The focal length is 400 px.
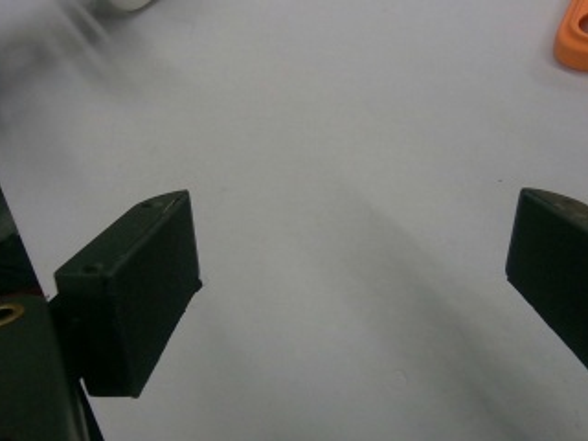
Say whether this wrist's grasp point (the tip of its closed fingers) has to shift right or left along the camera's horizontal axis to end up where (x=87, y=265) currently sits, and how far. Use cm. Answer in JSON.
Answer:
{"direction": "left", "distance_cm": 5.2}

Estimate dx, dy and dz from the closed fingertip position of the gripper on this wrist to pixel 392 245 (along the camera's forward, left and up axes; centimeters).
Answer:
(5.0, -2.3, -0.4)

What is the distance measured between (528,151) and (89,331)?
0.553 feet

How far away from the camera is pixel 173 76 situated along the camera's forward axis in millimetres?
275

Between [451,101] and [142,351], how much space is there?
0.173m

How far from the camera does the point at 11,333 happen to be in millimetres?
64

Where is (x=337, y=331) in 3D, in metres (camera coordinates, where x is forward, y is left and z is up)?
(0.152, -0.017, -0.042)

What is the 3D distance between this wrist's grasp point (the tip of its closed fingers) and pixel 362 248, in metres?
0.055

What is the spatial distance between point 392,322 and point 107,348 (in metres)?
0.103

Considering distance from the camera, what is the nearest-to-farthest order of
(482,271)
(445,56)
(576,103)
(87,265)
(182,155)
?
(87,265)
(482,271)
(576,103)
(445,56)
(182,155)

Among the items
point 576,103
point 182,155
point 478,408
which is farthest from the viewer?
point 182,155

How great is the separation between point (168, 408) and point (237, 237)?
0.076m

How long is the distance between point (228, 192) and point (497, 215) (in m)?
0.126

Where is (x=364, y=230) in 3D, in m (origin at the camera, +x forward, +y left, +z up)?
(0.169, -0.030, -0.004)

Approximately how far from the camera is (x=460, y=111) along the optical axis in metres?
0.183

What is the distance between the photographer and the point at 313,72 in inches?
9.07

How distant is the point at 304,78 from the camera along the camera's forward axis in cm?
23.1

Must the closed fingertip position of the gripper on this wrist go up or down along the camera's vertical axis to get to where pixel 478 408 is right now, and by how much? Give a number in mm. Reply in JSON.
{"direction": "down", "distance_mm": 54}

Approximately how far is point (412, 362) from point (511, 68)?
14.7 cm

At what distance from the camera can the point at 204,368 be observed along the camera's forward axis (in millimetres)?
163

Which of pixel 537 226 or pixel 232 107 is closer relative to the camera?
pixel 537 226

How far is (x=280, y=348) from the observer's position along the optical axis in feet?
0.514

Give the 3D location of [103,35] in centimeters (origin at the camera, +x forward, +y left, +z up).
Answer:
(33.4, 15.3, 15.0)

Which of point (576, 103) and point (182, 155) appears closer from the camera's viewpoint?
point (576, 103)

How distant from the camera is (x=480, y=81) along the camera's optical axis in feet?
0.615

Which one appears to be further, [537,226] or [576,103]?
[576,103]

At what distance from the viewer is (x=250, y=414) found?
0.148m
